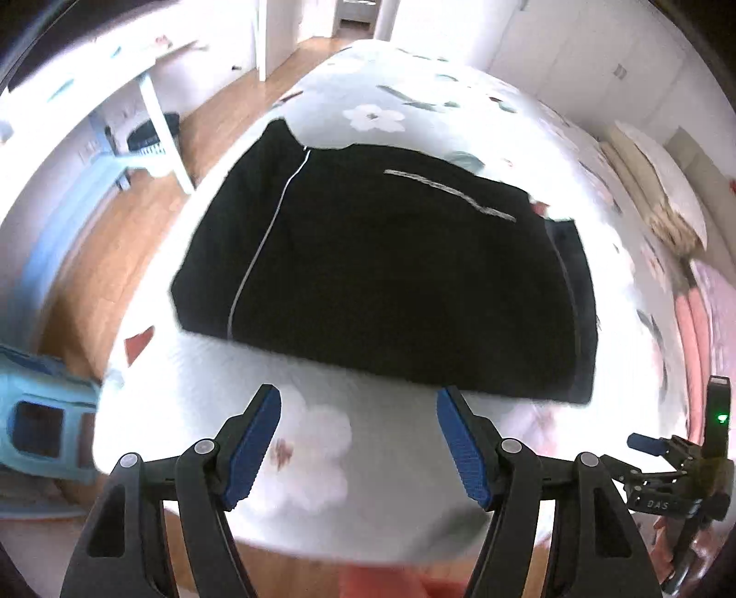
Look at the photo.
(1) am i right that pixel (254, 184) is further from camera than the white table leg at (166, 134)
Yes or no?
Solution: no
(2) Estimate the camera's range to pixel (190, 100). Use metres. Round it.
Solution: Estimated at 1.15 metres.
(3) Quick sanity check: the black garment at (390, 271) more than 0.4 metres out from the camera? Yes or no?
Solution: no
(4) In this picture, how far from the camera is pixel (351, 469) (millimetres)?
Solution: Looks like 266 millimetres.
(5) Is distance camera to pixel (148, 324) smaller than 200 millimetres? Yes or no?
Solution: no
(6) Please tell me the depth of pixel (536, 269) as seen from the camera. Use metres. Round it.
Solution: The camera is 0.32 metres from pixel (536, 269).
